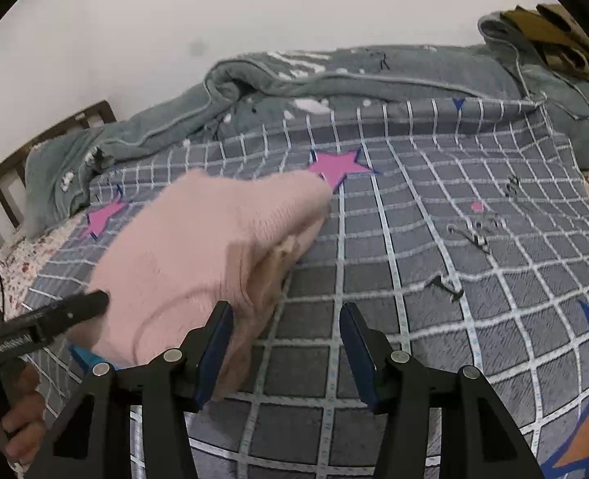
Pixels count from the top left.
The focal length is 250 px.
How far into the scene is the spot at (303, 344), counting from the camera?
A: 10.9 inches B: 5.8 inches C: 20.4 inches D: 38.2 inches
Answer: B
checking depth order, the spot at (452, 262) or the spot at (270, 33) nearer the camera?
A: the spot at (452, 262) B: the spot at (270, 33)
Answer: A
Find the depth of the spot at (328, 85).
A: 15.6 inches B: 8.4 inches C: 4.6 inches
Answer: A
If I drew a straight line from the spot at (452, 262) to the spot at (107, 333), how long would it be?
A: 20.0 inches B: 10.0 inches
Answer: B
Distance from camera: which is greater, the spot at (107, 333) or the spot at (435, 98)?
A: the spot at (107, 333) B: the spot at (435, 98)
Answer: B
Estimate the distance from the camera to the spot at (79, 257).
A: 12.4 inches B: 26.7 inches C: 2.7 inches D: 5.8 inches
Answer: A
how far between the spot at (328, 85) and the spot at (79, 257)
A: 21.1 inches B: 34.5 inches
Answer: A
